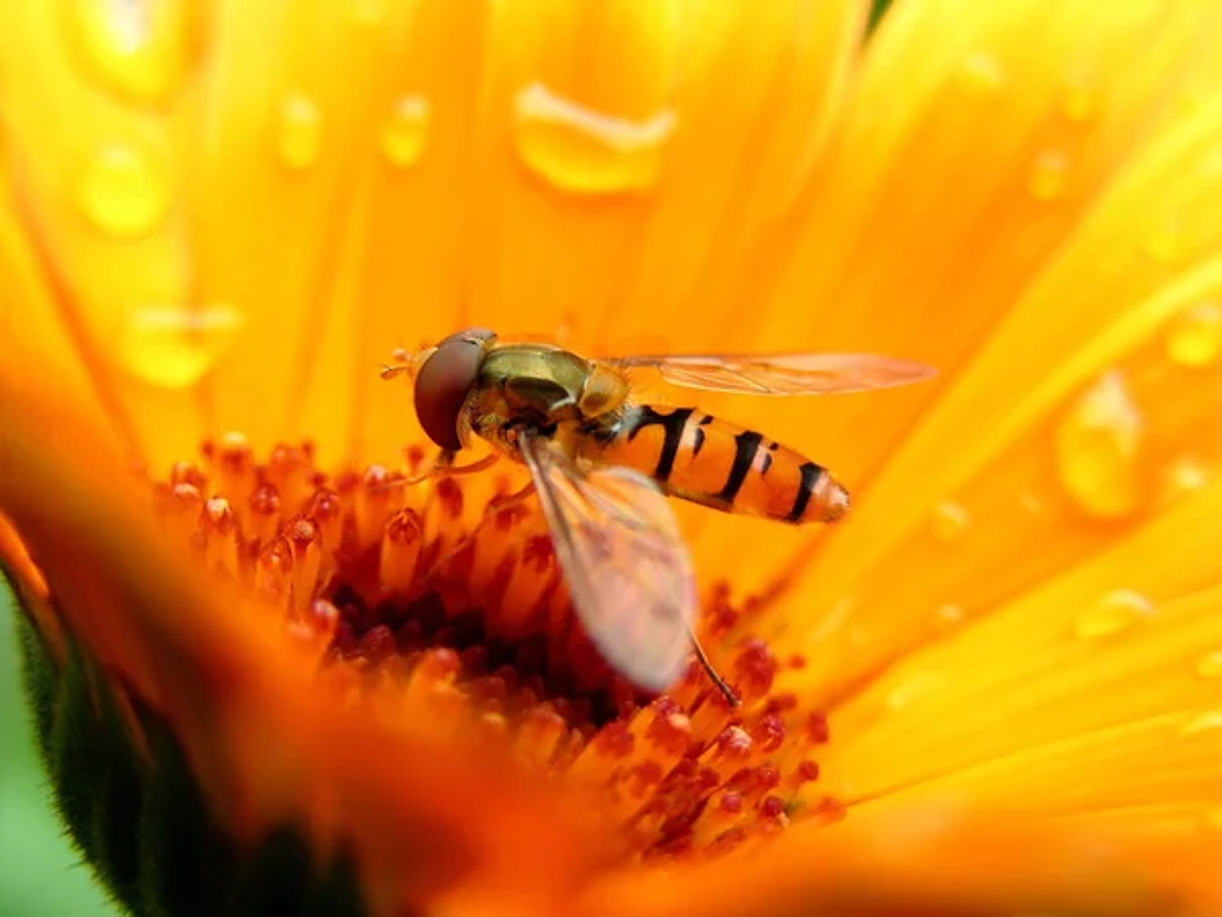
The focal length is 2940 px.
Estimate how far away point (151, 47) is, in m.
0.06
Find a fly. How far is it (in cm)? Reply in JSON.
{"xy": [634, 467], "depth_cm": 6.1}
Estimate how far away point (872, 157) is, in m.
0.07
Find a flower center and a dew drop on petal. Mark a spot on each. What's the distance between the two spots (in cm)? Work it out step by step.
Flower center: pixel (504, 638), depth ≈ 6.4 cm
Dew drop on petal: pixel (587, 143), depth ≈ 6.6 cm
Offset across the image ≈ 1.1 cm
Depth offset = 6.6 − 6.4 = 0.2 cm
Distance = √(offset across the image² + depth offset²) = √(1.1² + 0.2²) = 1.1 cm
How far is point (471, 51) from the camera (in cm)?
6.5
